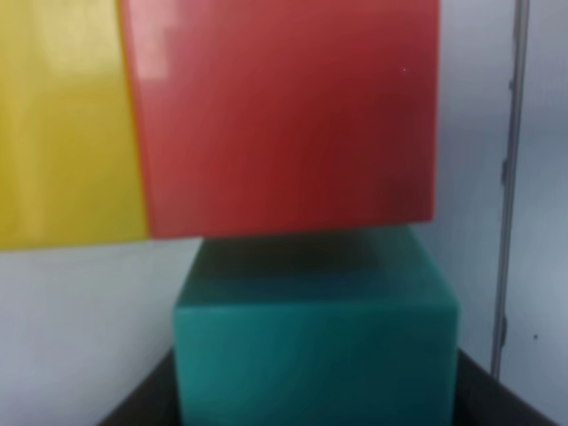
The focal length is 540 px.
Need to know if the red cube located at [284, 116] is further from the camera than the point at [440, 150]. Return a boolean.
false
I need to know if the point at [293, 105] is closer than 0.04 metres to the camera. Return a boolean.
false
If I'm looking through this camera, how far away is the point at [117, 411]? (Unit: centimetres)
10.0 centimetres
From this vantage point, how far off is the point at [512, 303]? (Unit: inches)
4.7 inches
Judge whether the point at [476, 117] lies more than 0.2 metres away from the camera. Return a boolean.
false
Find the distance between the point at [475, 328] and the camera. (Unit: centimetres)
12.1 centimetres
